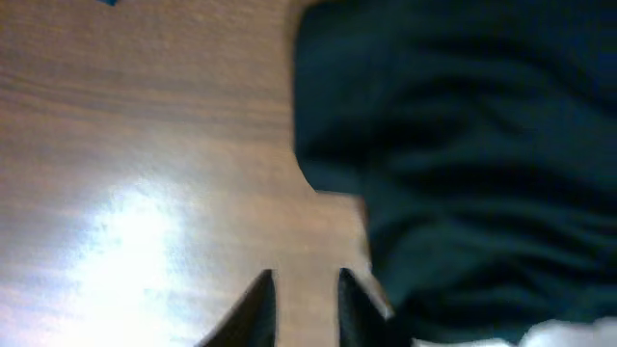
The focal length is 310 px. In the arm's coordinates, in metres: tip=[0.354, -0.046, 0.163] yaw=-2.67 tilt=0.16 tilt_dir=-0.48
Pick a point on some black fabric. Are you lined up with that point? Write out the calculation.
Black fabric: pixel (463, 145)
Where the gripper would land: (328, 151)
Gap right in the picture ~ 0.104 m
Gap up in the picture ~ 0.009 m
Picture right, in the arm's axes = (cos(yaw), sin(yaw)) = (cos(-2.67), sin(-2.67)) = (-0.891, -0.454)
Picture up, in the arm's axes = (-sin(yaw), cos(yaw)) = (0.454, -0.891)
Move = gap right * picture right + gap up * picture up = 0.104 * (-0.891, -0.454) + 0.009 * (0.454, -0.891) = (-0.089, -0.055) m
Target = tip + move = (0.354, -0.046) + (-0.089, -0.055) = (0.265, -0.101) m
Length of the move = sqrt((-0.089)**2 + (-0.055)**2) = 0.105 m
Lined up (within 0.02 m)? 0.105 >= 0.02, so no
